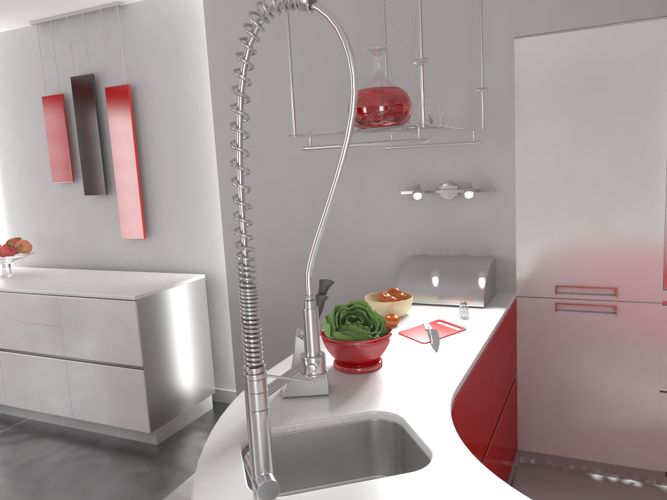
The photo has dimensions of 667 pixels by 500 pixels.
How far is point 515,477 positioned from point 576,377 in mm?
563

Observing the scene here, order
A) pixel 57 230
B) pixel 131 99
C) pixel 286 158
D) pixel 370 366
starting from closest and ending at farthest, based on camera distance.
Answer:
pixel 370 366 → pixel 286 158 → pixel 131 99 → pixel 57 230

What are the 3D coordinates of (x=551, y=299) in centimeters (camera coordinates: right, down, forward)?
(100, 23, 265)

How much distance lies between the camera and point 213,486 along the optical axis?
3.95 feet

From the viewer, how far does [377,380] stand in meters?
1.73

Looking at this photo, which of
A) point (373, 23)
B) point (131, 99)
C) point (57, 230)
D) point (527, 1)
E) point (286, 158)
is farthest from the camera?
point (57, 230)

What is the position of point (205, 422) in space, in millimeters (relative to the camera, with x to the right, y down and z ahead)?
(-787, 1059, 3552)

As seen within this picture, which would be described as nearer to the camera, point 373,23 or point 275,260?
point 373,23

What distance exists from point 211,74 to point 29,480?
2361mm

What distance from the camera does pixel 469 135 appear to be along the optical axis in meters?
2.69

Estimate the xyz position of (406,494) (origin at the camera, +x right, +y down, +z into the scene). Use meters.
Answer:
(0.14, 0.48, 1.14)

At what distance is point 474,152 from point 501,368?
3.27ft

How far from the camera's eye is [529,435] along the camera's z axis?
280 cm

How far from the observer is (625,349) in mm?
2554

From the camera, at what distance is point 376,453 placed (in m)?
1.53

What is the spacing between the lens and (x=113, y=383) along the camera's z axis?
329 cm

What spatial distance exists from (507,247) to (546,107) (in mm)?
644

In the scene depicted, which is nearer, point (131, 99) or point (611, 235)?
point (611, 235)

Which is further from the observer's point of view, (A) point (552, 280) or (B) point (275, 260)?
(B) point (275, 260)

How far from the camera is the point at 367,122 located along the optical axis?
1.82m

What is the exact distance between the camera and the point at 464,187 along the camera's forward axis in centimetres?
263

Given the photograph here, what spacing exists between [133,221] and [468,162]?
2287mm

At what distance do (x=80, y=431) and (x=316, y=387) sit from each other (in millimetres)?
2503
